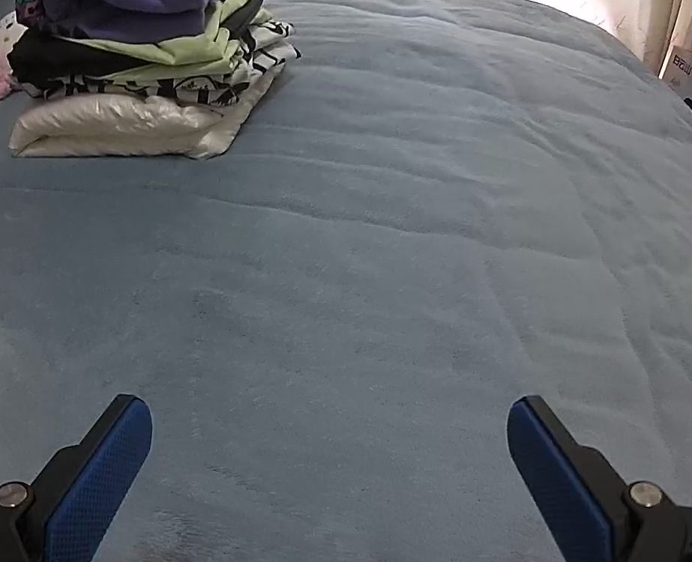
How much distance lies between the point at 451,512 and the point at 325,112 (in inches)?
21.17

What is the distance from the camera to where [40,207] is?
43.1 cm

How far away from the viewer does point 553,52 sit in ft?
3.197

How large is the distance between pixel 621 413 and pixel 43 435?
0.465 meters

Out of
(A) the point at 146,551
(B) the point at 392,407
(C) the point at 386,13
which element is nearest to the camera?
(A) the point at 146,551

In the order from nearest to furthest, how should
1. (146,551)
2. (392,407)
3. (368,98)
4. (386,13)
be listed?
(146,551) < (392,407) < (368,98) < (386,13)

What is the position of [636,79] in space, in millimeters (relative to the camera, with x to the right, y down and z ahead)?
(768, -522, 969)

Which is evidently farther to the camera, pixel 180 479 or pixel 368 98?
pixel 368 98

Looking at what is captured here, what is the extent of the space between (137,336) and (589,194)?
22.39 inches

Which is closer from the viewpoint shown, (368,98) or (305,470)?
(305,470)

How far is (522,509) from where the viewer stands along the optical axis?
285 mm

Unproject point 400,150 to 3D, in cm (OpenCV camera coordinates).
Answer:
(7.1, -16.7, 58.2)

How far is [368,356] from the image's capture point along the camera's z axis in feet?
1.201

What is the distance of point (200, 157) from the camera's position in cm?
52.8

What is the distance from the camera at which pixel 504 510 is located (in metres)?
0.284

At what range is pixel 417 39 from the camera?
878 millimetres

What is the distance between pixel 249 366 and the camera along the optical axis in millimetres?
345

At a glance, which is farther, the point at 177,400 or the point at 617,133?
the point at 617,133

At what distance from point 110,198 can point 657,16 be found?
6.384 feet

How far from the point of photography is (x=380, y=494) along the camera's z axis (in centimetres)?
28.7

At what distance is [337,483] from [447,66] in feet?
2.533

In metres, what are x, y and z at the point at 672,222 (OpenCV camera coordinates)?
(0.476, -0.081, 0.554)

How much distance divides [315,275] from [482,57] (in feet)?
2.293
